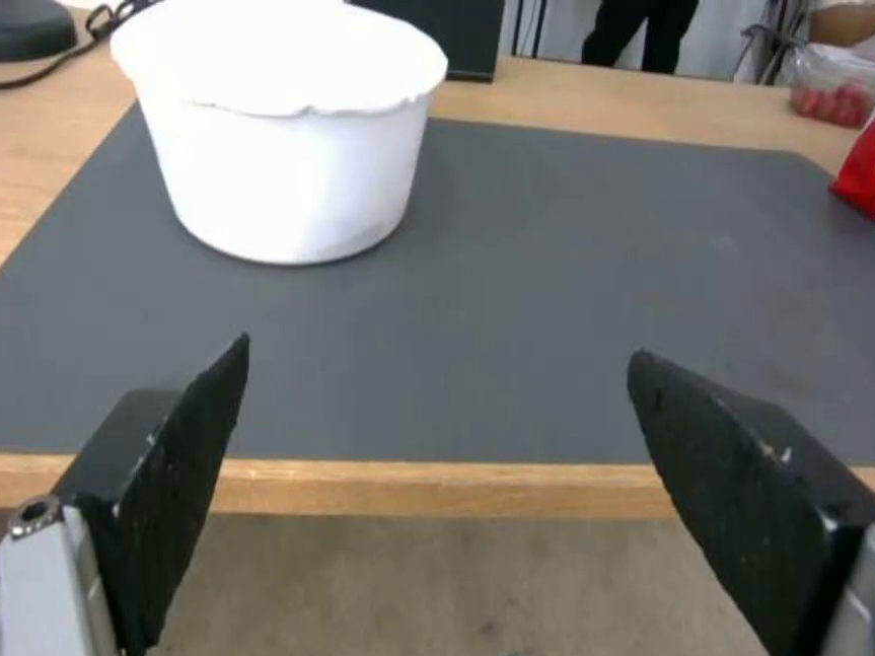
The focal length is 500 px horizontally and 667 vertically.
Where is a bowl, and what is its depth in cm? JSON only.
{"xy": [283, 132], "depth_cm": 28.1}
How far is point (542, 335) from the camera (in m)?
0.32
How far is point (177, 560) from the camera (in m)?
0.10
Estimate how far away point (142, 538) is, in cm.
8.3
